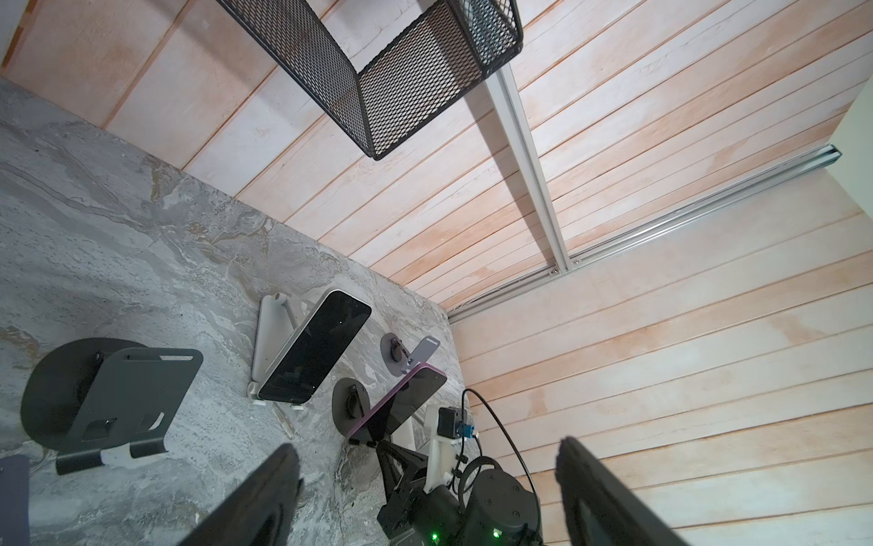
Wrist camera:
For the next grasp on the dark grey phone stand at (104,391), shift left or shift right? left
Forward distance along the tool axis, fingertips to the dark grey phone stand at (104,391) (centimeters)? 9.1
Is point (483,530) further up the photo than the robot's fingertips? no
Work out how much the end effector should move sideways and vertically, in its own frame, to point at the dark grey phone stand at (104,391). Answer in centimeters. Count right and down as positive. (-21.1, 6.2)
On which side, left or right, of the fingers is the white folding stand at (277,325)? left
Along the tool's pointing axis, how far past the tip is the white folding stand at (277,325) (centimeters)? 27.9
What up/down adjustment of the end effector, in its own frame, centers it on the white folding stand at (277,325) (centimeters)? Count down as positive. 14.1
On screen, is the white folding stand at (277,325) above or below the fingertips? above
